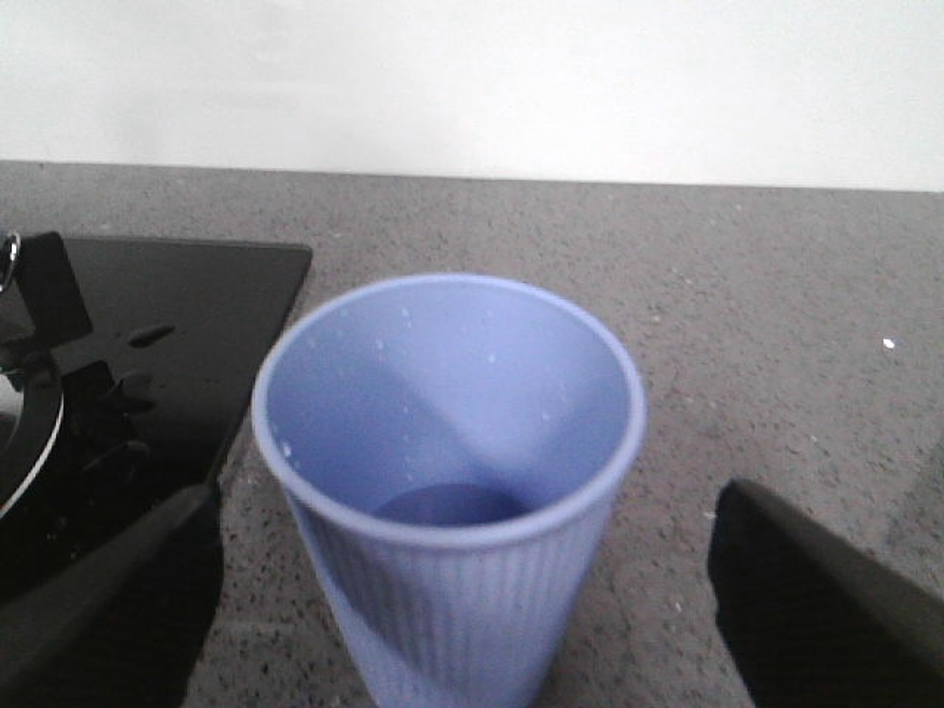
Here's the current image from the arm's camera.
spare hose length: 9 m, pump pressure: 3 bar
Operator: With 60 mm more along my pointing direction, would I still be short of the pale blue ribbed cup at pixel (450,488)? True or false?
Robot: True
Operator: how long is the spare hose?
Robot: 9 m
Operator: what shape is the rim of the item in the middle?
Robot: round, a circle
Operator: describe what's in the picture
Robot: An empty pale blue ribbed cup sits on a speckled grey counter between two dark gripper fingers, with a glossy black panel and part of a pan or lid on the left and a white wall behind.
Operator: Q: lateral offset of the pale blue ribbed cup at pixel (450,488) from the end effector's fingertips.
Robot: 9 mm left
